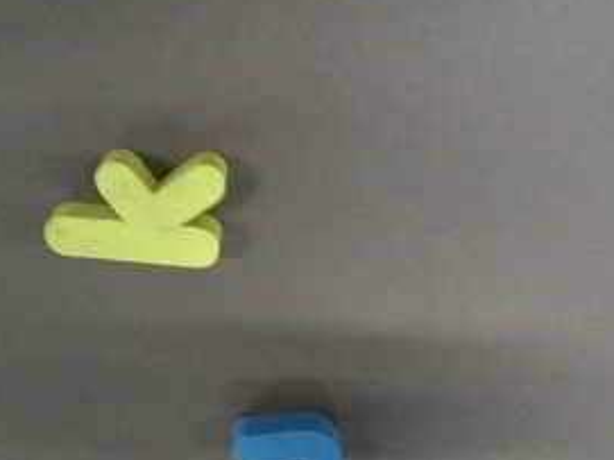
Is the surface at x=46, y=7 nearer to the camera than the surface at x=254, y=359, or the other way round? surface at x=46, y=7
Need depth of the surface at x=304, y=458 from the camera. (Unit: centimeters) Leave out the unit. 19.3
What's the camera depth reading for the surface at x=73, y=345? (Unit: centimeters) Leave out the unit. 19.0
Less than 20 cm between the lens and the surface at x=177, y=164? Yes
